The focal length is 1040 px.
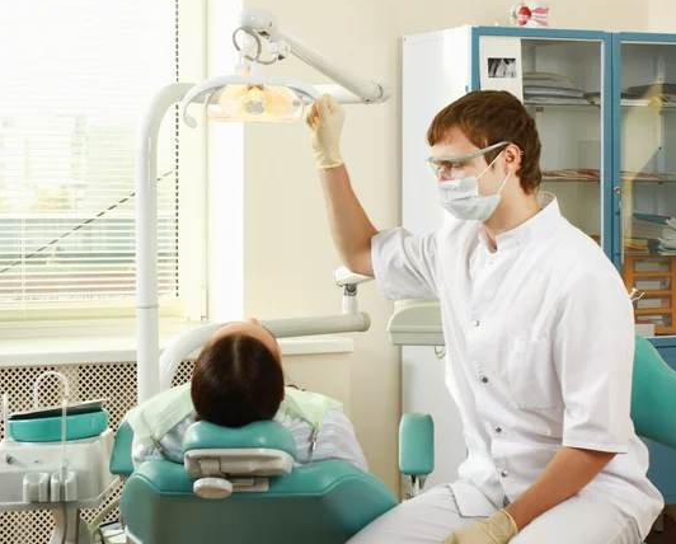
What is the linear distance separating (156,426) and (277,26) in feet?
2.47

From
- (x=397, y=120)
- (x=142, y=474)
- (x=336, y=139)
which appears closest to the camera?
(x=142, y=474)

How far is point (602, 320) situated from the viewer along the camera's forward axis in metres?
1.78

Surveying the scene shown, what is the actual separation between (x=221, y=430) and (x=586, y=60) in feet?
7.68

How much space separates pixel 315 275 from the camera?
11.2ft

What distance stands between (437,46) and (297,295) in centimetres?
93

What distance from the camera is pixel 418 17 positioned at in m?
3.53

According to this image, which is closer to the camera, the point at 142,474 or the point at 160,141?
the point at 142,474

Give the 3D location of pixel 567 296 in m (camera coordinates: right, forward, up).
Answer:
(0.40, 1.82, -0.04)

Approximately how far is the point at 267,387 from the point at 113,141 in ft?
6.85

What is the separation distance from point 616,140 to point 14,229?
2.02 m

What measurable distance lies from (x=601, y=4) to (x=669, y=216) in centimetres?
82

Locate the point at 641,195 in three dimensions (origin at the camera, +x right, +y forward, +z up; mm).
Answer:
(1056, 3631, 268)

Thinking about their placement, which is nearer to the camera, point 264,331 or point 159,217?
point 264,331

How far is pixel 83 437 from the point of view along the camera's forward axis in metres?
2.13

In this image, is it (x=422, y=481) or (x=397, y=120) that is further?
(x=397, y=120)

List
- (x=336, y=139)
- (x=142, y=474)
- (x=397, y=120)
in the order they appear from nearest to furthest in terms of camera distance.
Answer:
(x=142, y=474), (x=336, y=139), (x=397, y=120)

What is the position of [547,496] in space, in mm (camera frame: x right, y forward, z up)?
(355, 1767, -381)

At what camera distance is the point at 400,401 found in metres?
3.53

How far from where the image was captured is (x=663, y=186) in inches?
145

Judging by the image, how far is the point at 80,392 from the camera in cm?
316

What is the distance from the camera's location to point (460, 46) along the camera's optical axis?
3.29 meters

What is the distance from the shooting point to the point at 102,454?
84.0 inches
